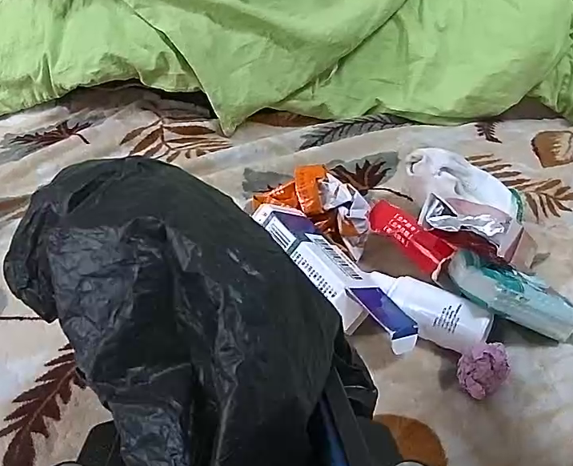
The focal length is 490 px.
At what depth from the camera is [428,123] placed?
0.627 meters

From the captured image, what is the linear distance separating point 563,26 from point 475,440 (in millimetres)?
676

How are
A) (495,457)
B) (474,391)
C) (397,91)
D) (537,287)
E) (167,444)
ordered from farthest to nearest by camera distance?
(397,91), (537,287), (474,391), (495,457), (167,444)

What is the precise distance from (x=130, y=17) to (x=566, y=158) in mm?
552

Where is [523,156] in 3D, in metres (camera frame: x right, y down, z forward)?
(0.278, -0.090, 0.524)

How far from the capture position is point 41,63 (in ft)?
1.821

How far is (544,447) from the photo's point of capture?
19.8 cm

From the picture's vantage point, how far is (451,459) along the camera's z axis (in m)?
0.197

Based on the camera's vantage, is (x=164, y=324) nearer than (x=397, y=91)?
Yes

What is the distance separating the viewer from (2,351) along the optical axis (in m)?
0.246

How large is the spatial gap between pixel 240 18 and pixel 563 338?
0.471m

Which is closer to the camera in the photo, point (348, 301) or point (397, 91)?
point (348, 301)

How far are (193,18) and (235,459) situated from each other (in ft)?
1.804

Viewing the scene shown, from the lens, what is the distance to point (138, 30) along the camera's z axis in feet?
1.734

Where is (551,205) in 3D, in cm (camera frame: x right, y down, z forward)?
(25.0, -2.8, 41.5)

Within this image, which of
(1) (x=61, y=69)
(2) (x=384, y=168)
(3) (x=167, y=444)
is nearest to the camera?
(3) (x=167, y=444)

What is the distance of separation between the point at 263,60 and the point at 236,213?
48.7 cm

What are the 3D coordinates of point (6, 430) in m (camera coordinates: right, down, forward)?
(-0.134, 0.096, 0.197)

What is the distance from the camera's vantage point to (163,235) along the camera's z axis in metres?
0.091

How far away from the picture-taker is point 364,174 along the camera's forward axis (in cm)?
46.2

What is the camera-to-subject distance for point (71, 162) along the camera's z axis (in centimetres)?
49.1

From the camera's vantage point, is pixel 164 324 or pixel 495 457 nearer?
pixel 164 324

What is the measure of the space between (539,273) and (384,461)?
298 millimetres
